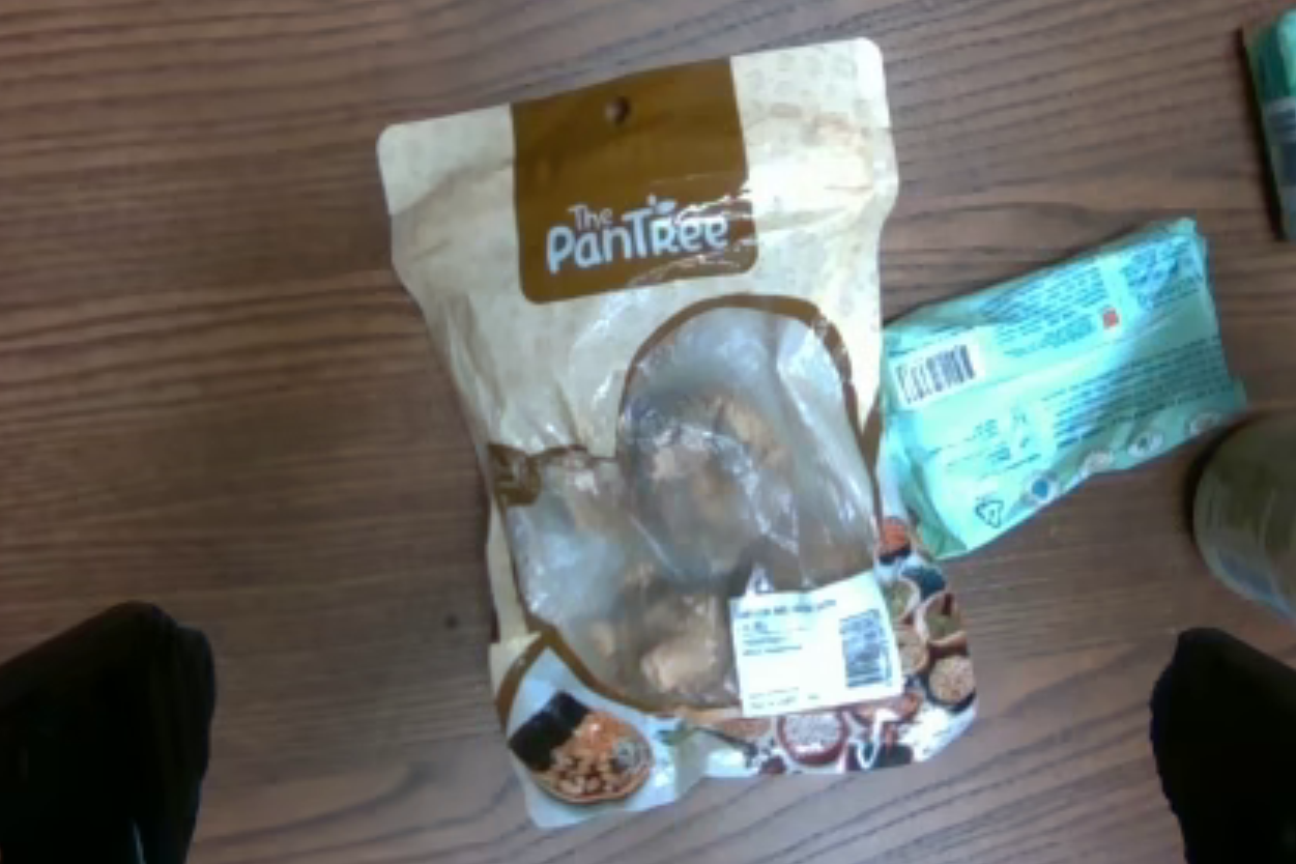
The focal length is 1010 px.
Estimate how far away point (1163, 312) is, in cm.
31.6
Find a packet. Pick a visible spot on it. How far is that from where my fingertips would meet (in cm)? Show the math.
Where the fingertips would meet: at (669, 667), depth ≈ 9.5 cm
Packet: at (635, 216), depth ≈ 29.0 cm
Ahead = object depth − fingertip depth = 29.0 − 9.5 = 19.5 cm
Right of the fingertips ≈ -1.2 cm
Down from the fingertips ≈ -6.1 cm
Distance = √(ahead² + right² + down²) = √(19.5² + (-1.2)² + (-6.1)²) = 20.5 cm
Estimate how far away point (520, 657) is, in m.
0.316
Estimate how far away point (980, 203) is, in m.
0.337
